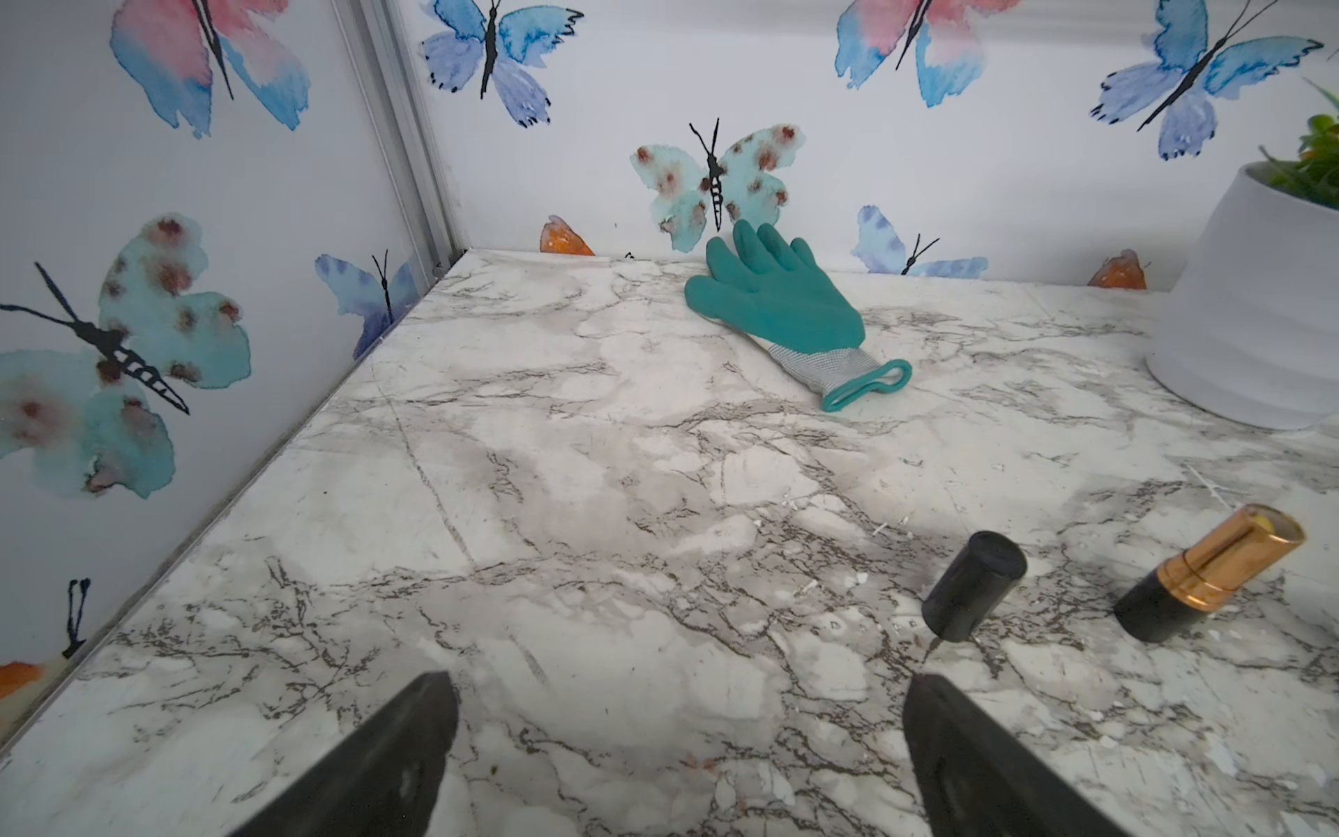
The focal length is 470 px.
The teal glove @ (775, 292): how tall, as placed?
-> 2.2 cm
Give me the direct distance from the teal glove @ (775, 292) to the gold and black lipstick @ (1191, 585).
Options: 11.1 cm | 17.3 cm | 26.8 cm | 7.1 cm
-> 26.8 cm
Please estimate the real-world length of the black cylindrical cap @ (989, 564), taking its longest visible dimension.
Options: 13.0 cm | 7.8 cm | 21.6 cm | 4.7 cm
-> 4.7 cm
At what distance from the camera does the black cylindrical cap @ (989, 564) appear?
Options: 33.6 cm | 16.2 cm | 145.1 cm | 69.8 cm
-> 16.2 cm
